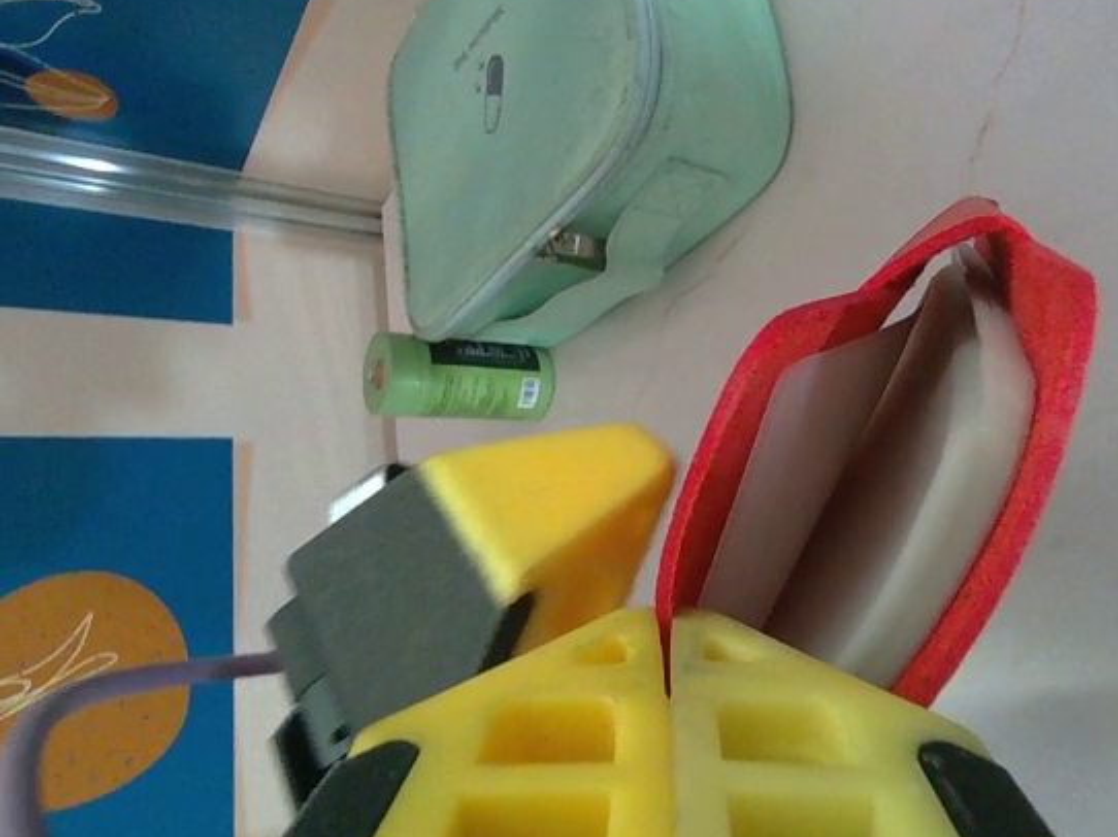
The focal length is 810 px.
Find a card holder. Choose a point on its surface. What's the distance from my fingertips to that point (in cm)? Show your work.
Where the fingertips would meet: pixel (667, 654), depth: about 9.4 cm
Card holder: pixel (873, 473), depth: about 11.0 cm
Ahead = object depth - fingertip depth = 11.0 - 9.4 = 1.6 cm
Right of the fingertips: about 2.8 cm
Down from the fingertips: about -1.9 cm
Distance = sqrt(ahead^2 + right^2 + down^2) = sqrt(1.6^2 + 2.8^2 + (-1.9)^2) = 3.7 cm
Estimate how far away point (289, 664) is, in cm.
13.9
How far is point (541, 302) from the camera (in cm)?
41.9
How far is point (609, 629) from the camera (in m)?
0.085
